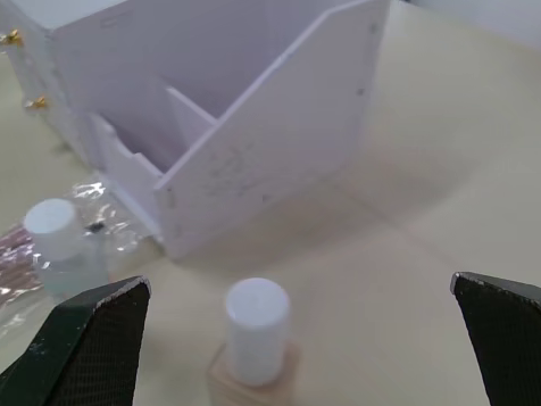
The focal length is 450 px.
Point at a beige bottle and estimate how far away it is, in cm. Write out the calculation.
Pixel: (251, 377)
Opposite edges: (218, 353), (296, 372)
Apparent size = sqrt((296 - 218)^2 + (372 - 353)^2) = 80 px
Real size: about 3.4 cm
Depth = focal length * real size / apparent size = 450 * 3.4 / 80 = 19.1 cm
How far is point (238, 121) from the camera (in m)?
0.270
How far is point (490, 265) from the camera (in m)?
0.314
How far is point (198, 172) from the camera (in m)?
0.273
